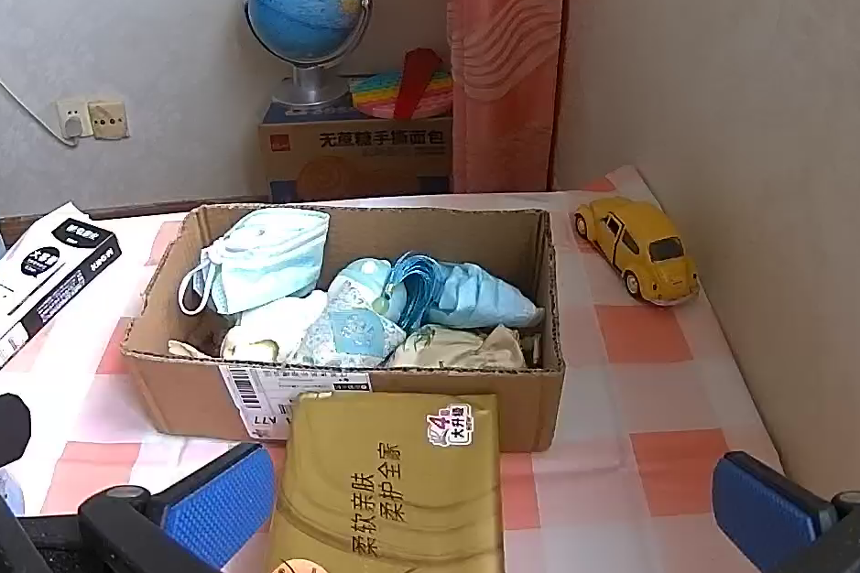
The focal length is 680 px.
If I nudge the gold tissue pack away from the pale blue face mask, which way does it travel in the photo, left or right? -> right
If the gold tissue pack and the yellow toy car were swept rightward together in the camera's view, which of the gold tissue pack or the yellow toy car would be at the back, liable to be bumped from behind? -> the gold tissue pack
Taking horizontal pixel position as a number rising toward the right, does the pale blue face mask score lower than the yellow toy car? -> yes
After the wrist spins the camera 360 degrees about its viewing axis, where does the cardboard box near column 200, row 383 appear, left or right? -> left
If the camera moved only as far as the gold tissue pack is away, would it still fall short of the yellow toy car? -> yes
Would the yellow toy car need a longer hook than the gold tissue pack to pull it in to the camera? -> yes
